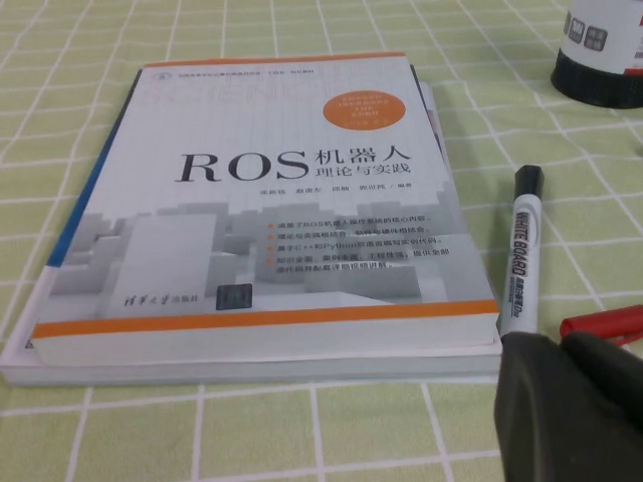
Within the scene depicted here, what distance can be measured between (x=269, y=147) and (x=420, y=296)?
5.92 inches

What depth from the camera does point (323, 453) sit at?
247 mm

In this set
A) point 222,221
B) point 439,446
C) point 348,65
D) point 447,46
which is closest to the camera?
point 439,446

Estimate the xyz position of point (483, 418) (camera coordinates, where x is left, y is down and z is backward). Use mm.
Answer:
(-70, 71, -256)

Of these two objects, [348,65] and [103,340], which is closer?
[103,340]

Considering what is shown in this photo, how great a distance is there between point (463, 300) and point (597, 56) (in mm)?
276

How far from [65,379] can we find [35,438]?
0.028m

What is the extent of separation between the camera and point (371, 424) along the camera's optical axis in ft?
0.841

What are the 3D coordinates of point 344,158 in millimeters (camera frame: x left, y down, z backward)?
(-17, -53, -356)

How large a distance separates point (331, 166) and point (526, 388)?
26.4 cm

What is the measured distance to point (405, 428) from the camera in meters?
0.254

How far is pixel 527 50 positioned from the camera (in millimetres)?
539

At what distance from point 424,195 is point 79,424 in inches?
7.86

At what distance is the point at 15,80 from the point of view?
0.534 meters

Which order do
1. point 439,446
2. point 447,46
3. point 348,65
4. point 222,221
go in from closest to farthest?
point 439,446
point 222,221
point 348,65
point 447,46

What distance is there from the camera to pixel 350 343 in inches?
10.49

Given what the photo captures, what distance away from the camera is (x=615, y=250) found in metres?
0.332

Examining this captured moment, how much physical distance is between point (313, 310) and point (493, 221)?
14.5cm

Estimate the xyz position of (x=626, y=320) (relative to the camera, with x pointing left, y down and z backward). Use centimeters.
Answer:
(-14.2, 3.3, -28.0)

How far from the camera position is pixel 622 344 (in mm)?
283

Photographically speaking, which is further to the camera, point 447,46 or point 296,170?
point 447,46

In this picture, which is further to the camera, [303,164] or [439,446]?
[303,164]

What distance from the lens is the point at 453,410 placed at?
0.853ft
